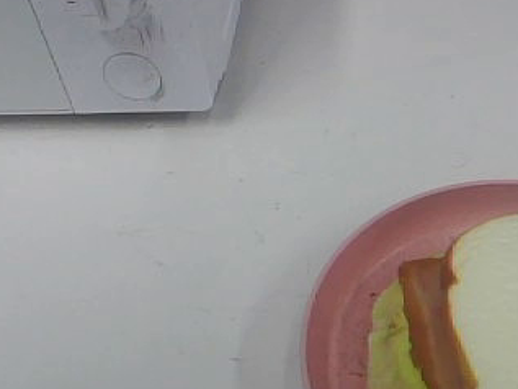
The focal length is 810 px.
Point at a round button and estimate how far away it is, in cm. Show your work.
Position in the image: (133, 76)
Opposite edges: (103, 77), (160, 77)
Size in the image = 160 − 103 = 57 px
Real size ≈ 3.6 cm
Depth = focal length × real size / size in the image = 810 × 3.6 / 57 = 51.2 cm
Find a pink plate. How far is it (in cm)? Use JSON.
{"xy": [420, 228], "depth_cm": 44.9}
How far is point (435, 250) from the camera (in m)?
0.448
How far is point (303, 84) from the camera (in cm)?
56.8
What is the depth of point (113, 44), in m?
0.492
